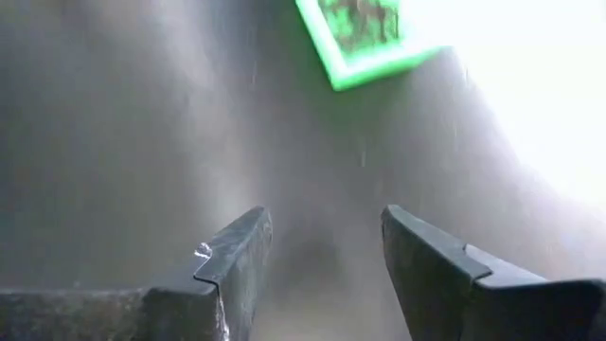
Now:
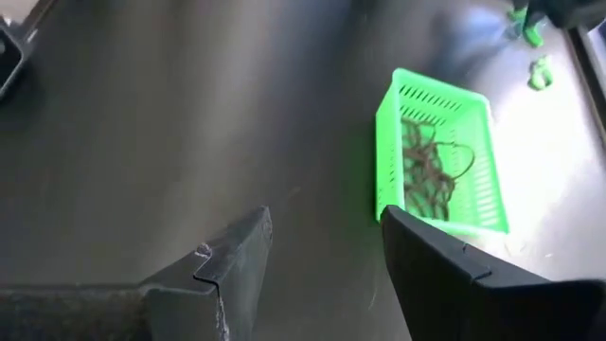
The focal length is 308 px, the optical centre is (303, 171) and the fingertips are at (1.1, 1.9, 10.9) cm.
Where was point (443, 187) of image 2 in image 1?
[386, 14]
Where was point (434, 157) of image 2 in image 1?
out of view
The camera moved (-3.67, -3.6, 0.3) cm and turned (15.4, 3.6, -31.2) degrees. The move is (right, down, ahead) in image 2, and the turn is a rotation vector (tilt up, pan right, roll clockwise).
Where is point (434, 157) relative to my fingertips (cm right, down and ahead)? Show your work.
Match in image 1: out of view, so can't triangulate
Depth ≈ 33.1 cm
Right of the camera = (x - centre x) * depth / focal length = (434 - 303) * 33.1 / 308 = 14.1 cm
Down from the camera = (y - centre y) * depth / focal length = (157 - 171) * 33.1 / 308 = -1.5 cm
Offset = (right, down, depth) - fingertips = (14.1, -1.5, 33.1) - (1.1, 1.9, 10.9) = (13.0, -3.4, 22.2) cm
Between the fingers? no
